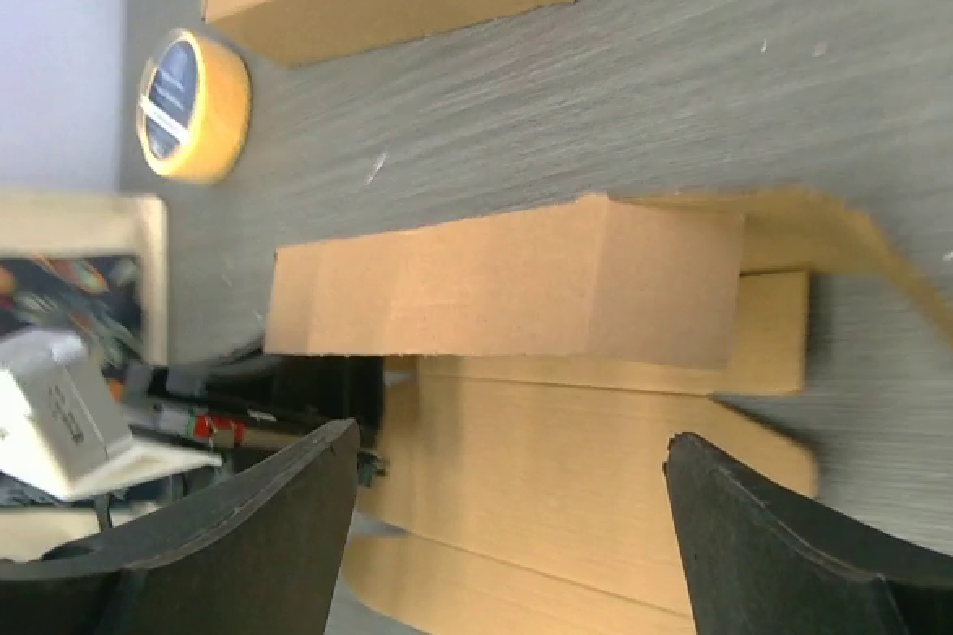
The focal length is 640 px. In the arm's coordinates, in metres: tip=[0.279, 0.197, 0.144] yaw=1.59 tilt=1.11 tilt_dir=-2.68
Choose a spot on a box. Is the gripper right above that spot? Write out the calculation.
Box: at (536, 559)
Going straight down, the gripper lands at: (733, 430)
Offset right in the picture: about -0.097 m
Offset up in the picture: about -0.065 m
Picture right, in the arm's axes = (cos(yaw), sin(yaw)) = (cos(1.59), sin(1.59)) = (-0.019, 1.000)
Picture up, in the arm's axes = (-sin(yaw), cos(yaw)) = (-1.000, -0.019)
Move = offset right * picture right + offset up * picture up = -0.097 * (-0.019, 1.000) + (-0.065) * (-1.000, -0.019) = (0.067, -0.096) m
New position = tip + move = (0.279, 0.197) + (0.067, -0.096) = (0.346, 0.101) m
Distance to move = sqrt(0.067^2 + (-0.096)^2) = 0.117 m
Lined up (within 0.02 m)? 0.117 >= 0.02, so no
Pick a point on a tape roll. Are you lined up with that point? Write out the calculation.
Tape roll: at (192, 96)
Going straight down, the gripper lands at: (733, 430)
Offset right in the picture: about -0.375 m
Offset up in the picture: about 0.233 m
Picture right, in the arm's axes = (cos(yaw), sin(yaw)) = (cos(1.59), sin(1.59)) = (-0.019, 1.000)
Picture up, in the arm's axes = (-sin(yaw), cos(yaw)) = (-1.000, -0.019)
Move = offset right * picture right + offset up * picture up = -0.375 * (-0.019, 1.000) + 0.233 * (-1.000, -0.019) = (-0.226, -0.379) m
New position = tip + move = (0.279, 0.197) + (-0.226, -0.379) = (0.053, -0.182) m
Distance to move = sqrt((-0.226)^2 + (-0.379)^2) = 0.441 m
Lined up (within 0.02 m)? 0.441 >= 0.02, so no
